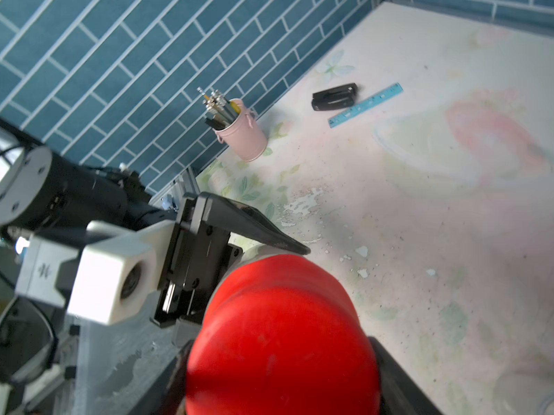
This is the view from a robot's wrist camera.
range to the spot at (x=524, y=22): 0.450 m
further back: the spot at (x=481, y=129) or the spot at (x=134, y=63): the spot at (x=134, y=63)
foreground pick, the spot at (x=491, y=97) vs the spot at (x=526, y=322): the spot at (x=526, y=322)
